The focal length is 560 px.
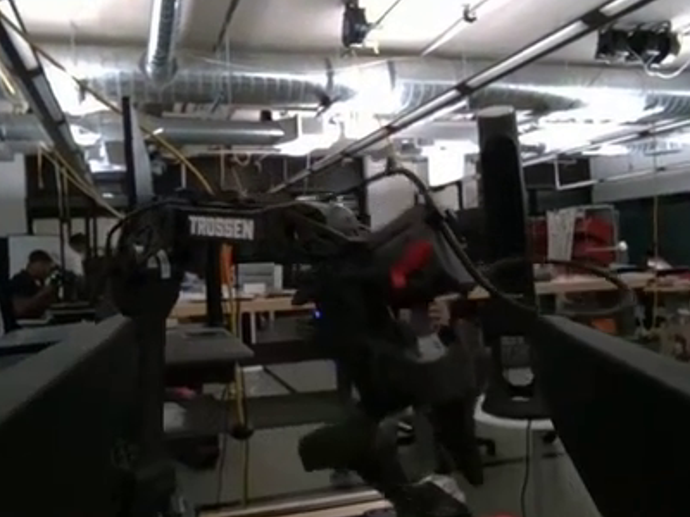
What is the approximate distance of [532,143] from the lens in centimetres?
603.8

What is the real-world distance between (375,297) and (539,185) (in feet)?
20.041

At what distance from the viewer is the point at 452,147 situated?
6.213 meters

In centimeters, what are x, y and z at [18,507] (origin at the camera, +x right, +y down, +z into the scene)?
(-4.1, 3.1, 6.6)

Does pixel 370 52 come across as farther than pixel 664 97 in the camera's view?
No

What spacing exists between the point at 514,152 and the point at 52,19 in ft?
11.540

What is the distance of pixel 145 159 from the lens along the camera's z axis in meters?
1.083

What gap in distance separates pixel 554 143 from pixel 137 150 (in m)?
5.742

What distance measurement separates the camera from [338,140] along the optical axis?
5.943 m

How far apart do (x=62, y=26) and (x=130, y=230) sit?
4085mm

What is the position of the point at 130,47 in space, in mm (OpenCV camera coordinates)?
(-1694, -1670, 4222)

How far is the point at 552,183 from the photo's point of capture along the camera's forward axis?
6212 millimetres

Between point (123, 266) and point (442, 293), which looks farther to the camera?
point (123, 266)

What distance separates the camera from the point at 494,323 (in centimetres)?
193.3

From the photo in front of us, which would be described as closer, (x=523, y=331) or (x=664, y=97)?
(x=523, y=331)

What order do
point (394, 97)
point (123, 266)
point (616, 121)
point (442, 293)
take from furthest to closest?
1. point (616, 121)
2. point (394, 97)
3. point (123, 266)
4. point (442, 293)

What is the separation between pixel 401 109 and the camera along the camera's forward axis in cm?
543.0

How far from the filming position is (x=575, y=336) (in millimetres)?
99

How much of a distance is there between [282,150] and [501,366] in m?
4.326

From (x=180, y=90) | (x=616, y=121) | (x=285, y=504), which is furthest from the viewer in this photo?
(x=616, y=121)

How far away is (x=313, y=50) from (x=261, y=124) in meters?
1.008

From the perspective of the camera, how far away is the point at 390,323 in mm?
466

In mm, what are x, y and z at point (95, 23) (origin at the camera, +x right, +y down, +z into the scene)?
(-1805, -1710, 3840)
